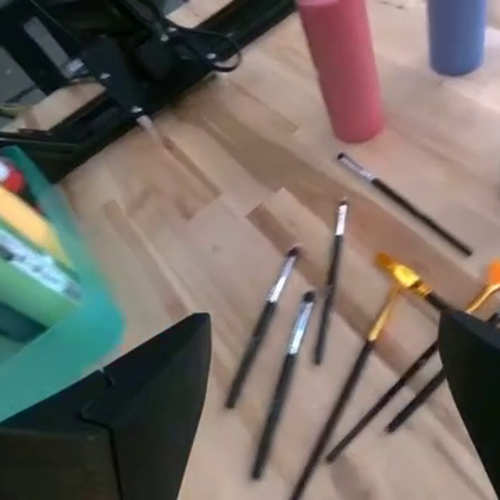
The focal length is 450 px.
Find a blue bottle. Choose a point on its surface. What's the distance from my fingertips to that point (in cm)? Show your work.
Where the fingertips would meet: at (335, 326), depth ≈ 10.9 cm
Blue bottle: at (453, 27), depth ≈ 38.4 cm
Forward = object depth − fingertip depth = 38.4 − 10.9 = 27.5 cm
Right of the fingertips ≈ 12.9 cm
Down from the fingertips ≈ -21.0 cm
Distance = √(forward² + right² + down²) = √(27.5² + 12.9² + (-21.0)²) = 36.9 cm
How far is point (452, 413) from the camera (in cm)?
27.3
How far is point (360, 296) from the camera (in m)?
0.332
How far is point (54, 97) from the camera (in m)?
0.620
